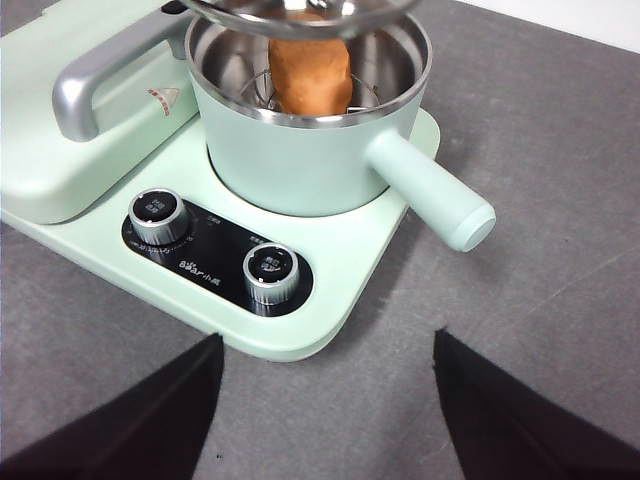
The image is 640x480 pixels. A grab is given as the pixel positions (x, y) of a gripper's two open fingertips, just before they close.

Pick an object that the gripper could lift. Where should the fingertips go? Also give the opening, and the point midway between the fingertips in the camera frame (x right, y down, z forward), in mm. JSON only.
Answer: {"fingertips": [[226, 280], [315, 276]], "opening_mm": 55, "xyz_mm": [-35, 25, 279]}

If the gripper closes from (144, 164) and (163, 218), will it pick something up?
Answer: No

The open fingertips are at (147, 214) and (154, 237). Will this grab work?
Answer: No

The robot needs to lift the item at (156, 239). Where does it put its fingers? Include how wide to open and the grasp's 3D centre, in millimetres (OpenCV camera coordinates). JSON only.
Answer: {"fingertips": [[145, 187], [168, 265]], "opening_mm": 69, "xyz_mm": [-112, -9, 296]}

